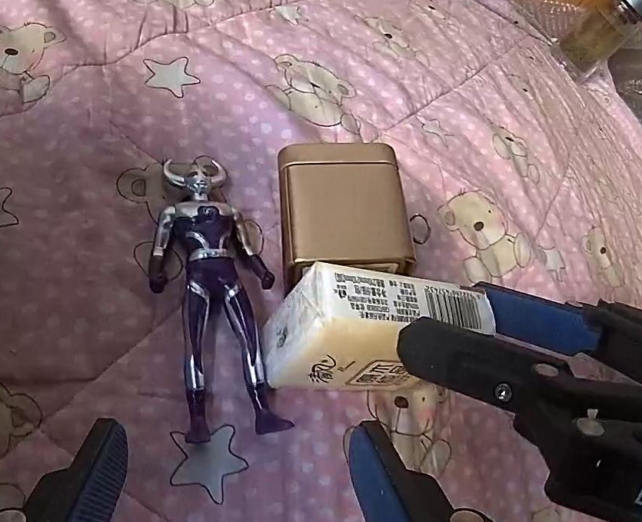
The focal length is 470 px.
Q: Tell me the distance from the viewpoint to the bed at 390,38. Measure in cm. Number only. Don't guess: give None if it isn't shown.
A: 34.8
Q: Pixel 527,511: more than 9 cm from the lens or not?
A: yes
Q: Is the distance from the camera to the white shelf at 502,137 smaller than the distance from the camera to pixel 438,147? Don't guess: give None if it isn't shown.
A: None
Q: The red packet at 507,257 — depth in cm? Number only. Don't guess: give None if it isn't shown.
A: None
